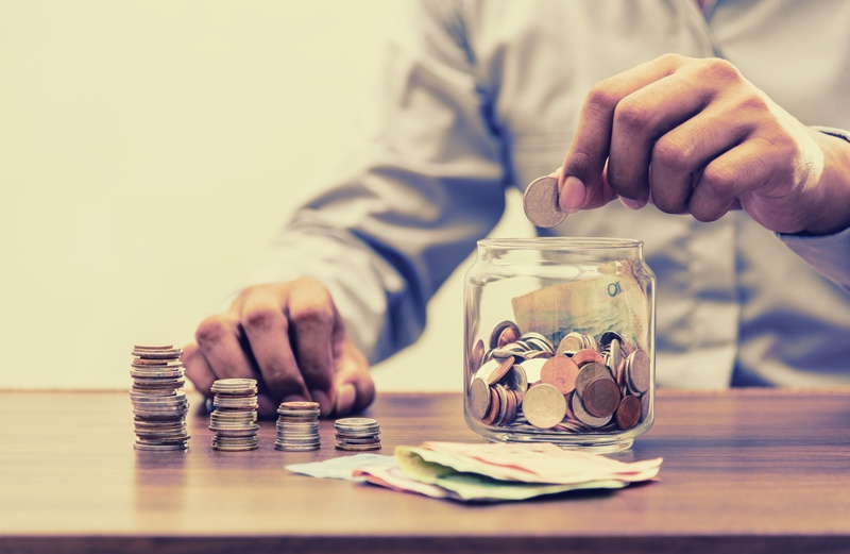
The pile of coins in jar at (558,381) length, in m?
0.087 m
How wide does the glass jar at (559,342) measure, in m?
0.092 m
Can you estimate how long the jar rim is, in m?
0.082 m
